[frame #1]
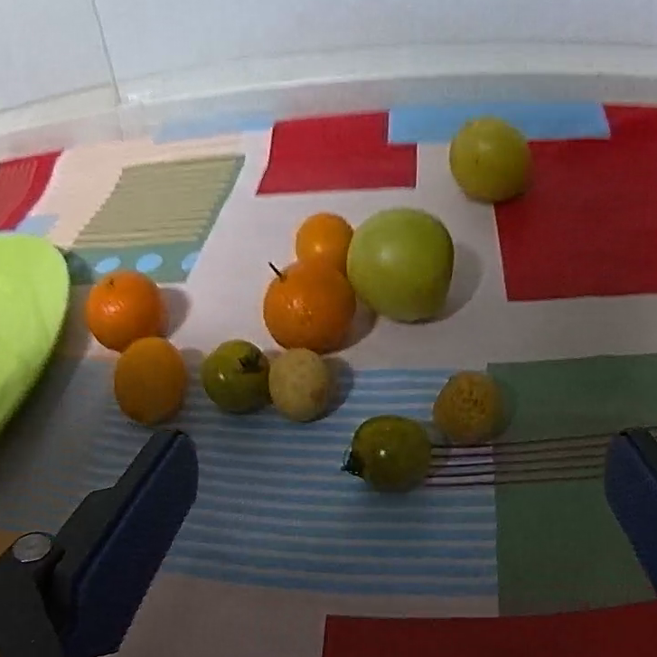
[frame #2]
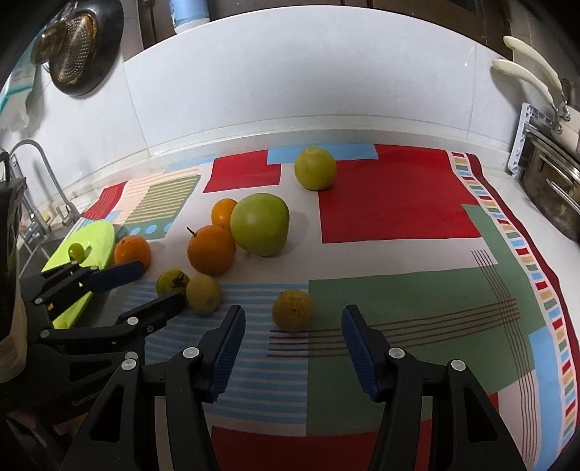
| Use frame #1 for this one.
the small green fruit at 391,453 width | 29 mm |
